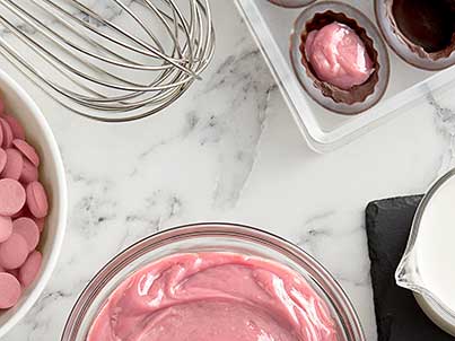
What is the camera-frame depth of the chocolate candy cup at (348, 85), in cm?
55.9
